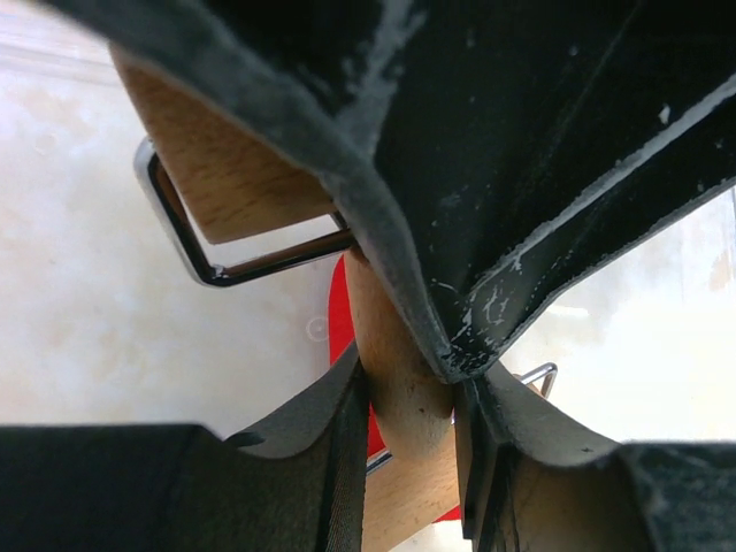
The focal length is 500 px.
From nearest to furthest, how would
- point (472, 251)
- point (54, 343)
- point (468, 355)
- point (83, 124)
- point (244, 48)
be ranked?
point (244, 48), point (472, 251), point (468, 355), point (54, 343), point (83, 124)

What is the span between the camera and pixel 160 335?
0.226m

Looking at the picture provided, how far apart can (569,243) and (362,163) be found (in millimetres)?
46

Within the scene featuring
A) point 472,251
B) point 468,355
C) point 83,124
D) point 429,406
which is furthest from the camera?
point 83,124

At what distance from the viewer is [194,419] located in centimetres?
21.9

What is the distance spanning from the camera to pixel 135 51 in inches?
1.32

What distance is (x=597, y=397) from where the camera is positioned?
0.764 ft

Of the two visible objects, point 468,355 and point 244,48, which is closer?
point 244,48

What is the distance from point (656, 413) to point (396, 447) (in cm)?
17.2

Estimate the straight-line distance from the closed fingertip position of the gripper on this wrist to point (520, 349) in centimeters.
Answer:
10.7

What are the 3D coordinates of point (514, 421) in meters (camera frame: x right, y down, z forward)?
(0.025, 0.025, 0.083)

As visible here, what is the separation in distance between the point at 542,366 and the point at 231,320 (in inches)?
5.79

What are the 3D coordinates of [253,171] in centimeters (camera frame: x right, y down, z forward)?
(-1.4, -1.3, 6.5)

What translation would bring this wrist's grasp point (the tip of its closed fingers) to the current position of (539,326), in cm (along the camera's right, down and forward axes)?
(7.0, 0.6, 9.1)

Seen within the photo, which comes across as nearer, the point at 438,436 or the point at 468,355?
the point at 468,355

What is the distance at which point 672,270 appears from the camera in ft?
0.829

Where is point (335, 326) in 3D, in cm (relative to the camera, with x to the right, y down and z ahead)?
(-1.4, 2.2, 22.4)

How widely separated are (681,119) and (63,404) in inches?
9.43

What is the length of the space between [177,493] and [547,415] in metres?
0.069

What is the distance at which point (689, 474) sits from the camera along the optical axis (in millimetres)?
31

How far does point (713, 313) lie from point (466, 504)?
0.215 m

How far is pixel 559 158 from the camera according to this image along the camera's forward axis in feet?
0.200

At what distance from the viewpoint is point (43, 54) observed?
0.834ft

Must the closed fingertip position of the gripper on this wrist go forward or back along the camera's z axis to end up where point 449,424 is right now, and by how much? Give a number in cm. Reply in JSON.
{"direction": "back", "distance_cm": 1.9}

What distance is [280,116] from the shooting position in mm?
41

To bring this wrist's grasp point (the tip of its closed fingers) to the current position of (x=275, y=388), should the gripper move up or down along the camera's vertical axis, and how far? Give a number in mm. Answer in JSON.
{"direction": "down", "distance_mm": 30}

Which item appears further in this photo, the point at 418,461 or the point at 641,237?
the point at 418,461
